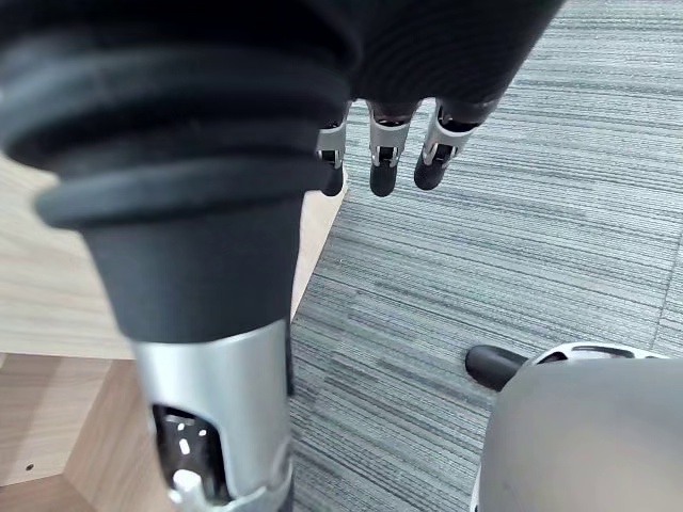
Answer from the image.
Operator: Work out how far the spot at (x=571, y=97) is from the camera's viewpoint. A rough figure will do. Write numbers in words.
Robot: six hundred twenty-one millimetres
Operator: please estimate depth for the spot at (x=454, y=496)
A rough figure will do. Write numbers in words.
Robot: five hundred fourteen millimetres
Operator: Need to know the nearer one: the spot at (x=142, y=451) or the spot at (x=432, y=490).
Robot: the spot at (x=432, y=490)
